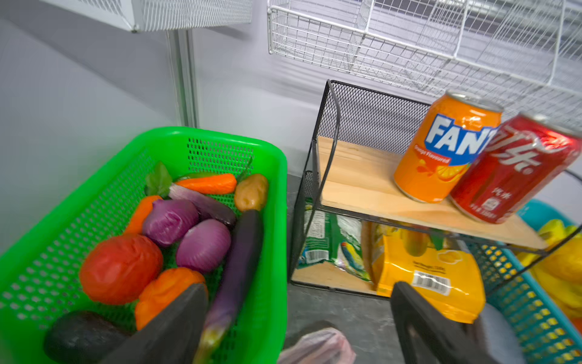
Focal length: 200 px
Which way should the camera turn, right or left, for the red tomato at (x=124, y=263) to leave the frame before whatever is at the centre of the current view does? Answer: right
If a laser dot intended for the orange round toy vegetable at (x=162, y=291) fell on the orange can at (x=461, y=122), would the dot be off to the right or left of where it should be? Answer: right
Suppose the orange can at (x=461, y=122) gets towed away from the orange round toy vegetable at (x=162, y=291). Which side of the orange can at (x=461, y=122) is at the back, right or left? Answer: left
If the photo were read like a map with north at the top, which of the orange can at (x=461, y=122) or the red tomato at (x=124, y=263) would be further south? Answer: the red tomato
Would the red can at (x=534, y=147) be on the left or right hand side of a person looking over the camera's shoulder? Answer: right
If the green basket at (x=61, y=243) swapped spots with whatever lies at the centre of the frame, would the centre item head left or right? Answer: left
